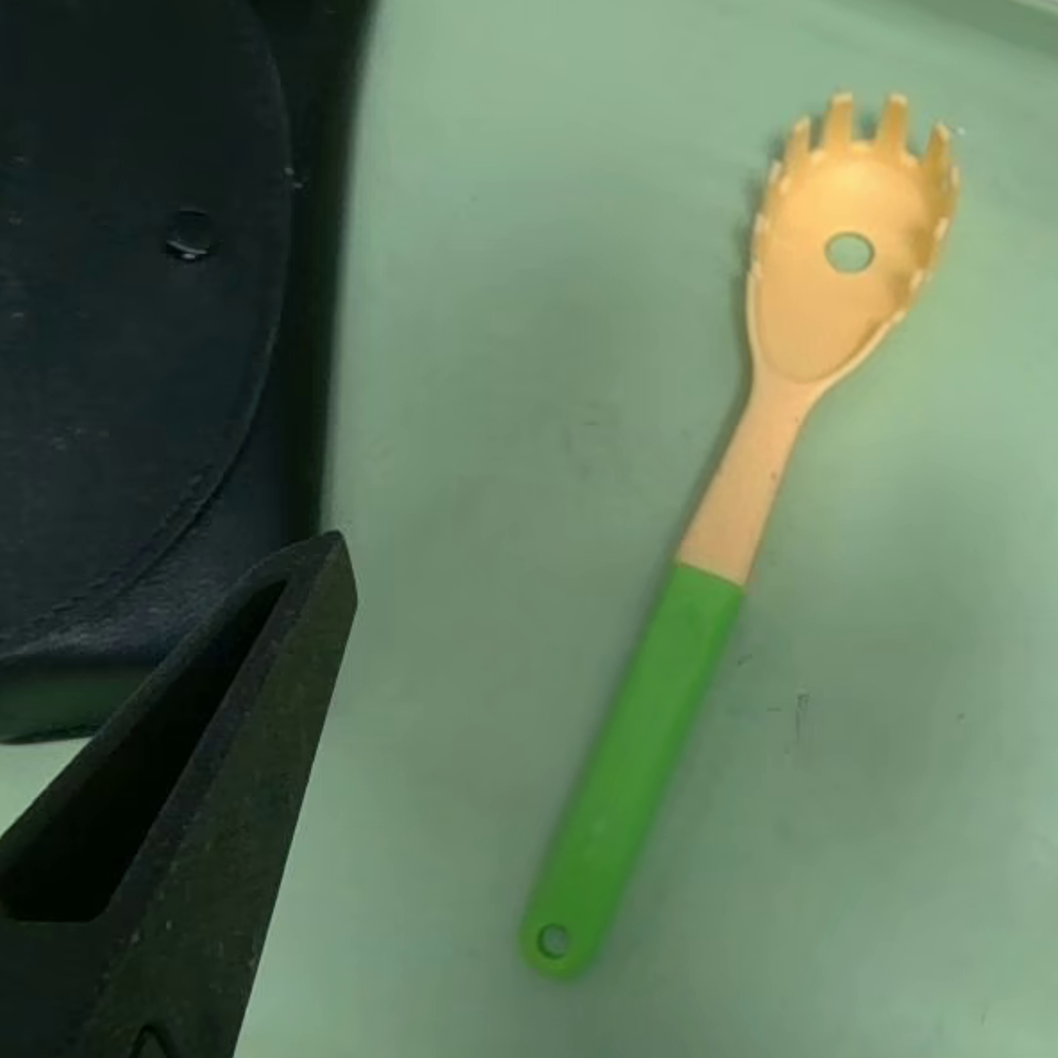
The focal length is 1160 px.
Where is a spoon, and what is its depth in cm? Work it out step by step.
Location: (737, 503)
Edge pixels: (596, 957), (895, 96)
Span in pixels = √((895 - 596)² + (957 - 96)²) = 911 px
True span ≈ 17.8 cm
Distance from the camera = focal length × true span / span in pixels = 1160 × 17.8 / 911 = 22.7 cm
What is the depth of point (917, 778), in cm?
21.4
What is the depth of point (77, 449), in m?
0.196
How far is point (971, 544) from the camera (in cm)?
22.3
